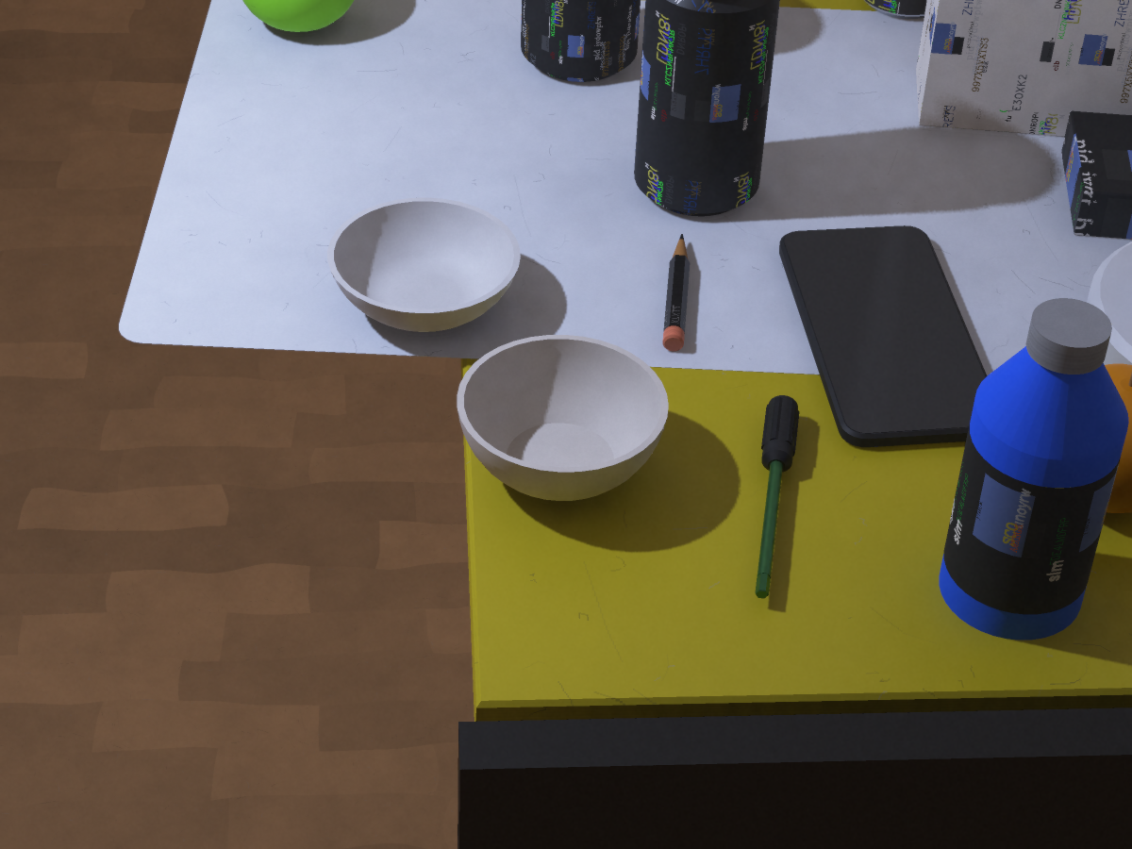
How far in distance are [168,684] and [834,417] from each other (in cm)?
117.9

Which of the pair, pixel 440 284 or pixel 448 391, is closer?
pixel 440 284

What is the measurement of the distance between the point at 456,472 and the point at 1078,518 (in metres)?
1.452

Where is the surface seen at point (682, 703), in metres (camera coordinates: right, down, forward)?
(0.046, 0.110, 0.895)

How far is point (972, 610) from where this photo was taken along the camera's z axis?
0.925 m

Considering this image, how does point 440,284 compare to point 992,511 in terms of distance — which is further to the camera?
point 440,284

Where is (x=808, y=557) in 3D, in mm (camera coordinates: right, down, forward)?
(102, 56, 957)

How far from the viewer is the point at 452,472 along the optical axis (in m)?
2.302

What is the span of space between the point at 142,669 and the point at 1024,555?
4.363ft

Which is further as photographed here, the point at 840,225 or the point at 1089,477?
the point at 840,225

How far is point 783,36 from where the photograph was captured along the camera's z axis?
1273mm

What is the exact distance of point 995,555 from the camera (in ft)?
2.955

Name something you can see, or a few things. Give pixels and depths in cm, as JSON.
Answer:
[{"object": "screwdriver", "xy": [776, 463], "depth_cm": 98.6}, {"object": "bowl", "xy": [424, 262], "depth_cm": 109.5}]

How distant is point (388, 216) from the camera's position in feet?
3.577

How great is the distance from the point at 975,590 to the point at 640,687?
0.142m

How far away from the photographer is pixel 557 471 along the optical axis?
93.8 centimetres

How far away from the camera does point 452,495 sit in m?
2.275

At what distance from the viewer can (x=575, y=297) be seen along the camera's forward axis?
1086 mm
